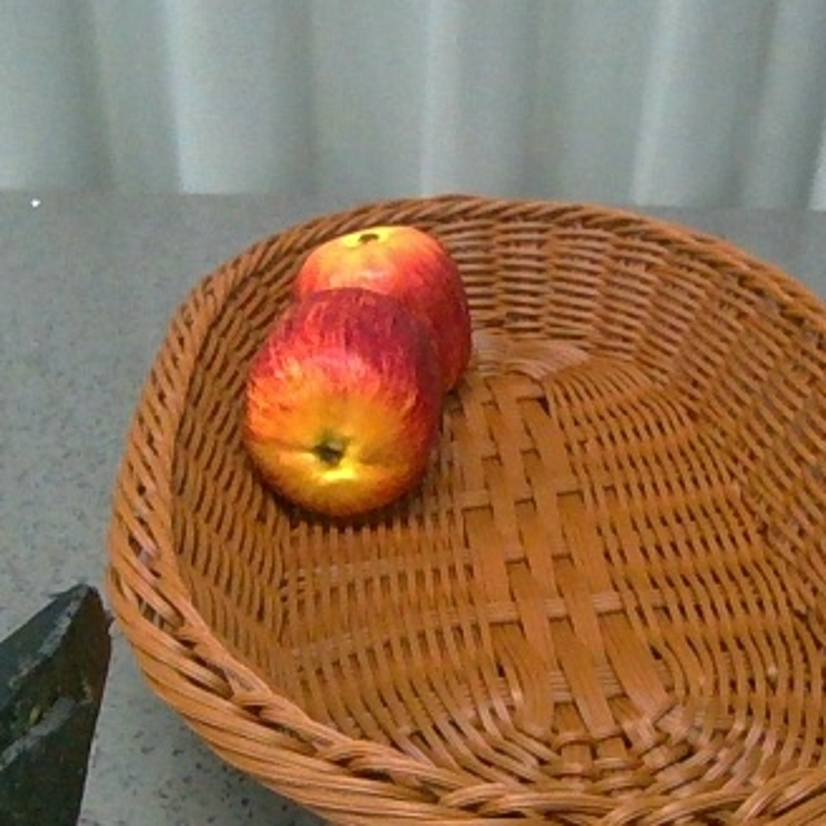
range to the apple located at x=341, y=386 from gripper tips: 21.0 cm
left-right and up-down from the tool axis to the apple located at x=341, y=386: left: 3.4 cm, down: 8.4 cm
